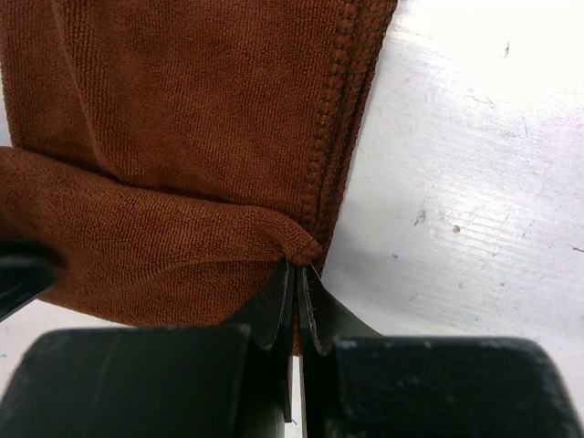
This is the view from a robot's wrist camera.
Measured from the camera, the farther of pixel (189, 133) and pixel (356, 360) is pixel (189, 133).
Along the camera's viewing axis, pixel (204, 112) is 0.137 m out.
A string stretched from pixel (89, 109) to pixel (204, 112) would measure 0.046 m.
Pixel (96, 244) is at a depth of 0.141 m.
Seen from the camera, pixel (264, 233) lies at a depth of 0.137 m.
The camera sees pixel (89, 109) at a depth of 0.140 m.
